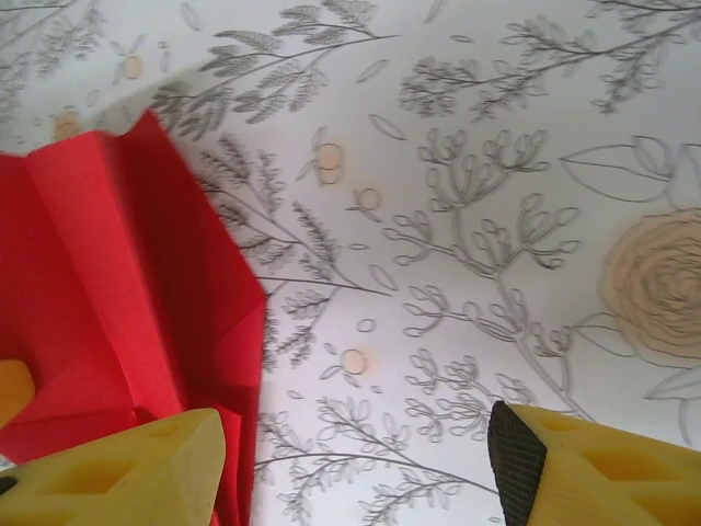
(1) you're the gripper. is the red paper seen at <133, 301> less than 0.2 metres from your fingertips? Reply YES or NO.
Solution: YES
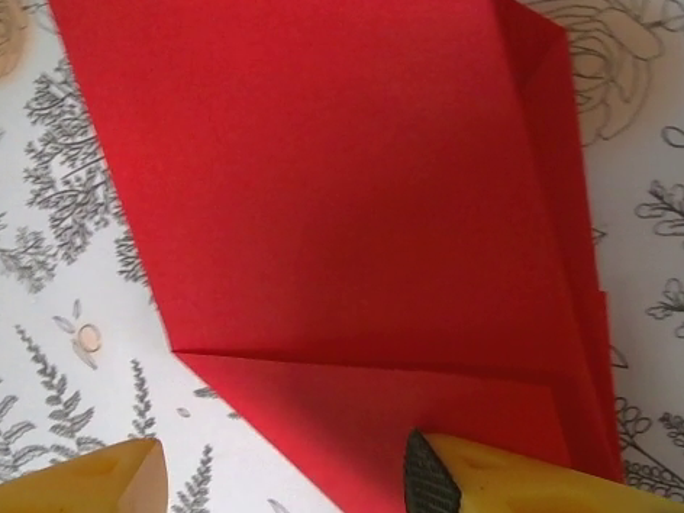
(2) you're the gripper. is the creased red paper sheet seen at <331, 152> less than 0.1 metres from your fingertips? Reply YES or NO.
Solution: YES
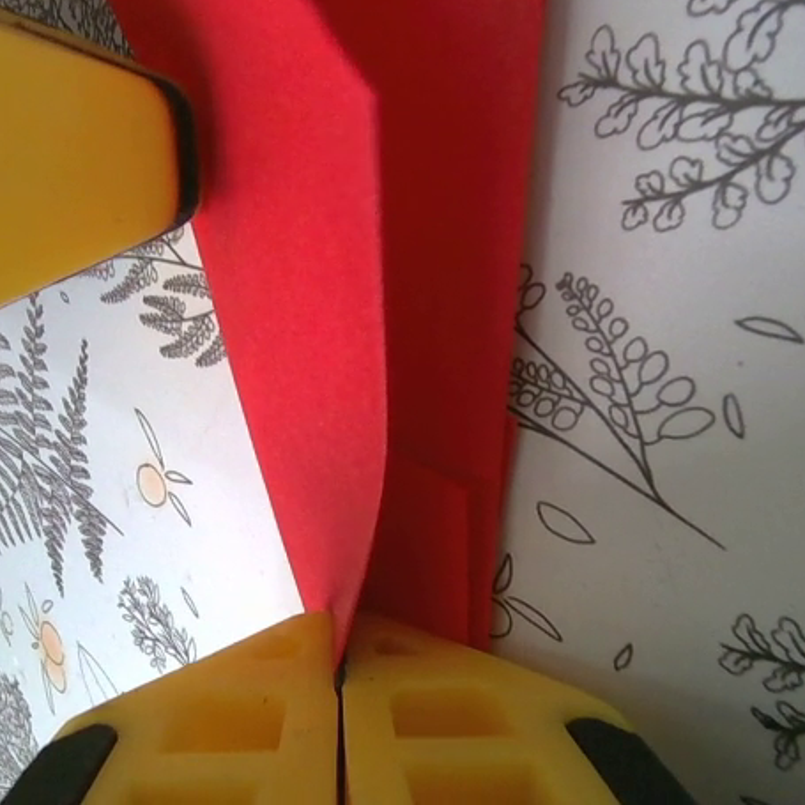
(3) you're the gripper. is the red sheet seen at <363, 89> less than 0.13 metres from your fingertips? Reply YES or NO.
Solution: YES
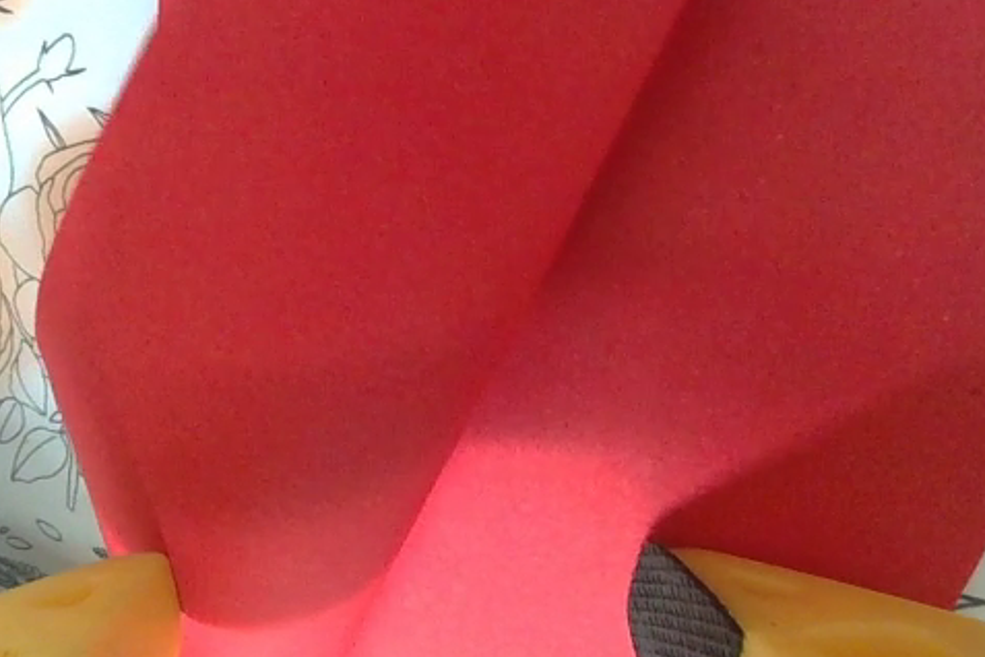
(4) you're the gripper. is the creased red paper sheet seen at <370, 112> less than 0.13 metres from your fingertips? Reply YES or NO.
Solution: YES
